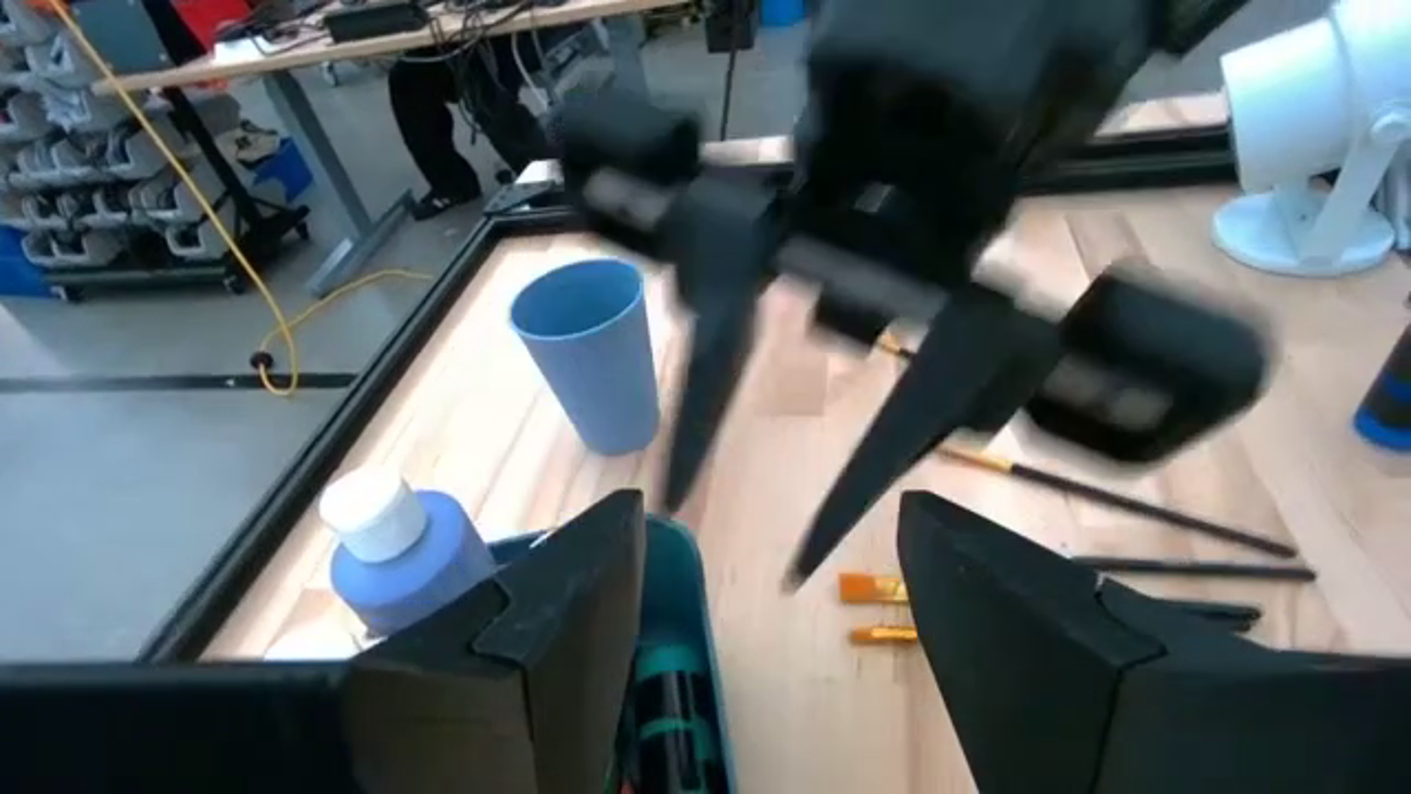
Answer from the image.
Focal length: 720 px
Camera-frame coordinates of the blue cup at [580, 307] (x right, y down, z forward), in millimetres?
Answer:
[-82, -60, 448]
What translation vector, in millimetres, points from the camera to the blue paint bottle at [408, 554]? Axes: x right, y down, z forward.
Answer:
[-101, 51, 238]
